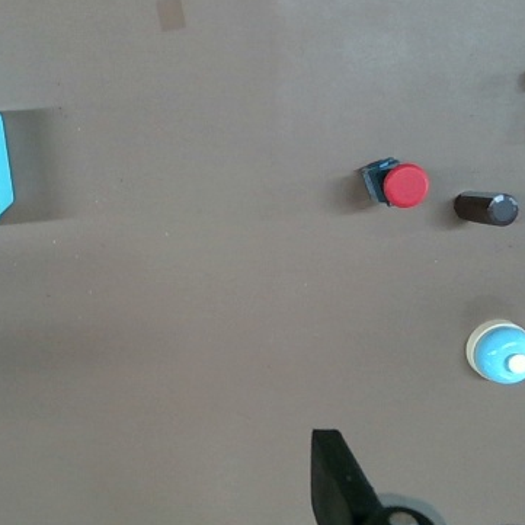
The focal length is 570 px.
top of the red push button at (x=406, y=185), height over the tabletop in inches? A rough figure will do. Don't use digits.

three inches

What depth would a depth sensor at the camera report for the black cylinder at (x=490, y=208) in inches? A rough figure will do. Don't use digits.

twenty inches

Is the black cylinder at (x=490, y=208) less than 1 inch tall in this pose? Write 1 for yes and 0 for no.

0

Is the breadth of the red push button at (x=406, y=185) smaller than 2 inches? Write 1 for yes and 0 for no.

1

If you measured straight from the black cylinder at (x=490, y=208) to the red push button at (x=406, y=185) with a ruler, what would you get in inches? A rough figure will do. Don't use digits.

three inches

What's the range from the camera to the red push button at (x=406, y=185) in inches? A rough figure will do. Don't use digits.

nineteen inches

